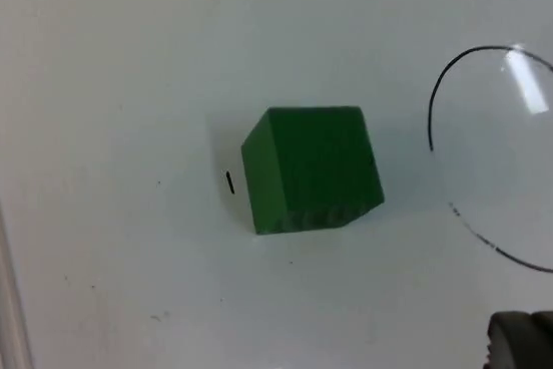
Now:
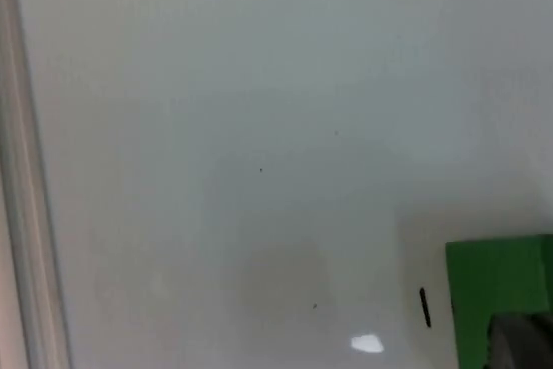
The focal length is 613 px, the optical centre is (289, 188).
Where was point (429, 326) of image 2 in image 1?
[233, 193]
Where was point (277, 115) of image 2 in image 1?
[127, 74]
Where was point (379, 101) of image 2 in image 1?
[193, 66]
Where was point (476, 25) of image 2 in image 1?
[252, 24]
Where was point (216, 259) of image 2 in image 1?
[93, 155]
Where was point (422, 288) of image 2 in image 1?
[227, 171]
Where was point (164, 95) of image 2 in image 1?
[54, 62]
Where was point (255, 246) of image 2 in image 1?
[118, 147]
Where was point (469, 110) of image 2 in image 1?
[251, 71]
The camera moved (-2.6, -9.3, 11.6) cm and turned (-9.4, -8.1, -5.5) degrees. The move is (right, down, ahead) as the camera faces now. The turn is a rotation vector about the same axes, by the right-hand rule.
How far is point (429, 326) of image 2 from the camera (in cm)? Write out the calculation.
In image 1: (233, 193)
Lens distortion: small
Without the rotation = (233, 193) rotated by (9.4, 8.1, 5.5) degrees = (324, 90)
Shift in y = 90 − 326 = -236 px
Pixels from centre = 90 − 188 = -98 px
Depth = (focal length × move down − pixels from centre × move ahead) ÷ shift = (613 × (-9.3) − (-98) × 11.6) ÷ (-236) = (-5700.9 − (-1136.8)) ÷ (-236) = -4564.1 ÷ (-236) = 19.3 cm
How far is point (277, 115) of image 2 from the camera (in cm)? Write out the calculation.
In image 1: (127, 74)
Lens distortion: small
Without the rotation = (127, 74) rotated by (9.4, 8.1, 5.5) degrees = (228, -41)
Shift in y = -41 − 115 = -156 px
Pixels from centre = -41 − 188 = -229 px
Depth = (focal length × move down − pixels from centre × move ahead) ÷ shift = (613 × (-9.3) − (-229) × 11.6) ÷ (-156) = (-5700.9 − (-2656.4)) ÷ (-156) = -3044.5 ÷ (-156) = 19.5 cm
